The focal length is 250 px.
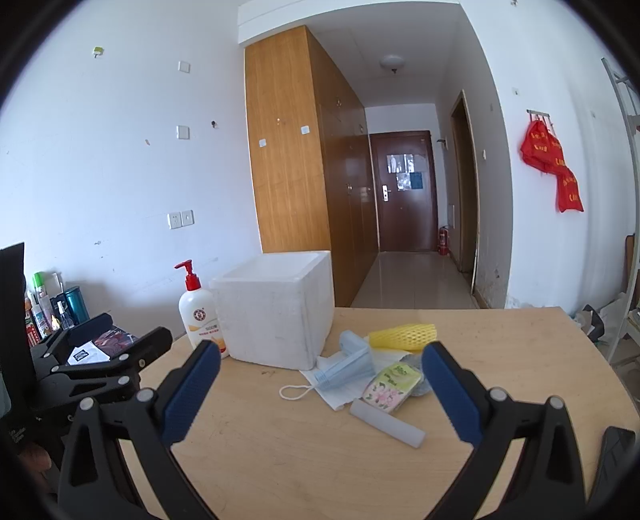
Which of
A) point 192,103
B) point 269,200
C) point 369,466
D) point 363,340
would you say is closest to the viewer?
point 369,466

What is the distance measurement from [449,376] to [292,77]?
78.69 inches

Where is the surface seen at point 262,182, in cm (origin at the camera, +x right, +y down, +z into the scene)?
(-44.8, -68.1, 174.7)

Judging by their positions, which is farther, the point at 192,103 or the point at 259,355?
the point at 192,103

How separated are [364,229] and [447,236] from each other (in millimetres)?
1558

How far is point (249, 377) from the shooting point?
37.3 centimetres

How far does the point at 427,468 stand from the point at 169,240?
1.35 metres

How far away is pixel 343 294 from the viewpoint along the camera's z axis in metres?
2.04

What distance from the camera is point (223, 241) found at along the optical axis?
1.51 metres

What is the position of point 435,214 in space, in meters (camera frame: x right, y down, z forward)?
(1.830, -0.922, 3.566)

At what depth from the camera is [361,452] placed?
0.22 m

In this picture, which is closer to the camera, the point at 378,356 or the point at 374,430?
the point at 374,430

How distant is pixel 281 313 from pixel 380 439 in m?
0.22

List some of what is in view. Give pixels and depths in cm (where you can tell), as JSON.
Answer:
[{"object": "pale foam tube", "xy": [386, 423], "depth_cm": 24.2}, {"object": "yellow foam net sleeve", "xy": [402, 337]}, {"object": "desk", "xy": [304, 460], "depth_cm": 21.5}, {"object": "floral tissue pack", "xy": [392, 386], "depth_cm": 28.8}, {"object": "blue face mask", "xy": [346, 366], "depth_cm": 31.7}]

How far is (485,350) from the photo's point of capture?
344 mm

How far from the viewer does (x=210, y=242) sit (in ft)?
4.58

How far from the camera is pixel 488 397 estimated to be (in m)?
0.06

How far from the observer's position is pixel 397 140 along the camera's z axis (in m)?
3.40
